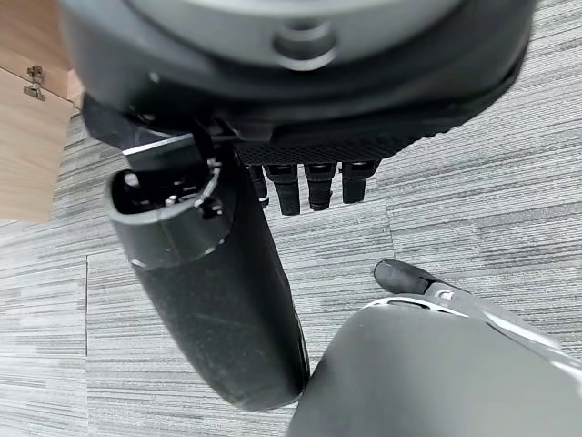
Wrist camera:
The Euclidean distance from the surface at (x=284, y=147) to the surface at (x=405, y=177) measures 560 millimeters.
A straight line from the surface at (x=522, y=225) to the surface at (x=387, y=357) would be 546 millimeters long.
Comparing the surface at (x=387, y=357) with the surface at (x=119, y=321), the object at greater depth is the surface at (x=119, y=321).
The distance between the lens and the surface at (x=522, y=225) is 500 millimeters.
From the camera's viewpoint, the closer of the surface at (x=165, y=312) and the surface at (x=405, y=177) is the surface at (x=165, y=312).
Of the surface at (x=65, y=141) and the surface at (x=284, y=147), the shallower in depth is the surface at (x=284, y=147).
